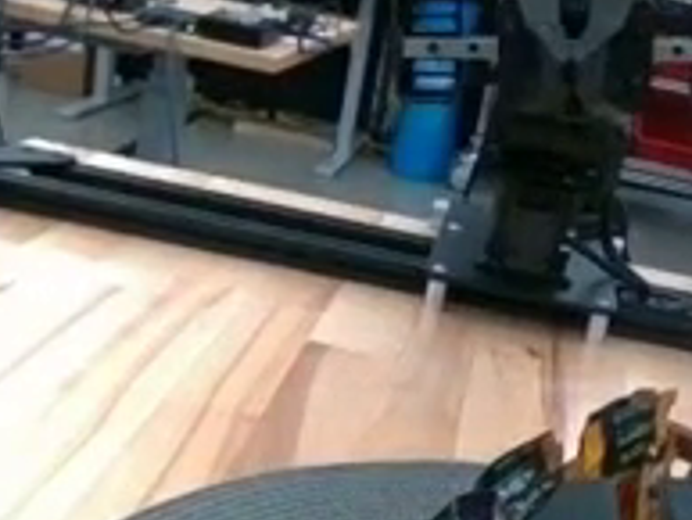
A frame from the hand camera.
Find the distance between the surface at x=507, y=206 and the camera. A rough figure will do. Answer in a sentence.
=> Along the camera's viewing axis, the surface at x=507, y=206 is 76 cm out.
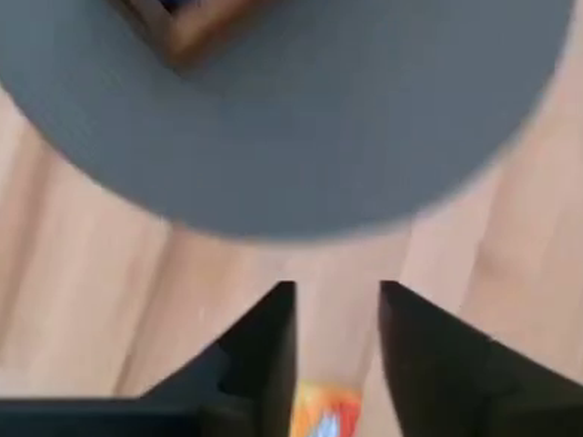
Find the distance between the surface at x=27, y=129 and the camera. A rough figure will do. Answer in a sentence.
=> Along the camera's viewing axis, the surface at x=27, y=129 is 27 cm out.
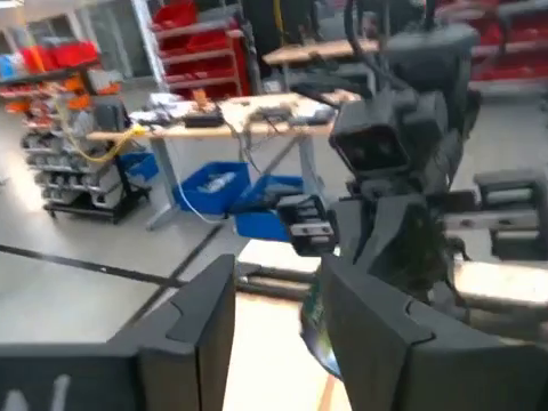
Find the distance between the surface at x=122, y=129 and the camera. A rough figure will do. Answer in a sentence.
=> Along the camera's viewing axis, the surface at x=122, y=129 is 252 cm out.
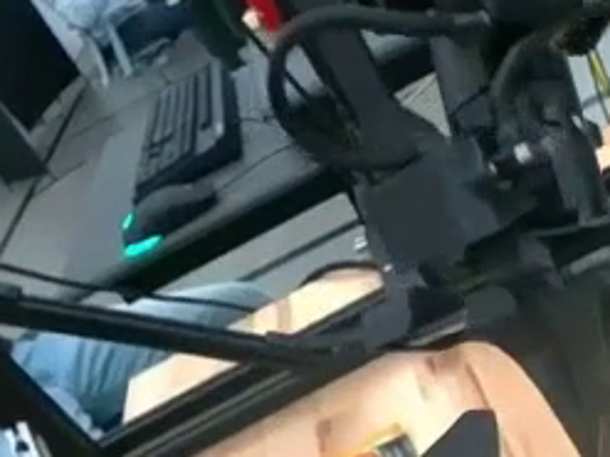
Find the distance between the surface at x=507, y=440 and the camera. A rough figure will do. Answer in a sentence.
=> Along the camera's viewing axis, the surface at x=507, y=440 is 54 cm out.
